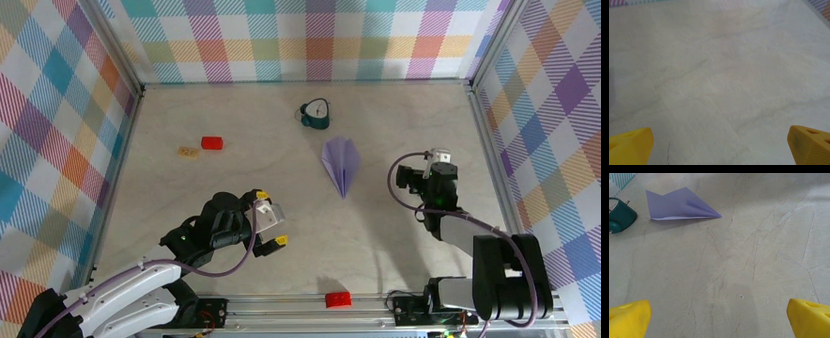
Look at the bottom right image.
how much left or right till im lined up with the paper plane at [678, 206]
Report lengths in centimeters. Number only. Positive means left.
=> 9.0
How far must you still advance to be level with the paper plane at [678, 206], in centimeters? Number only.
=> 25.9
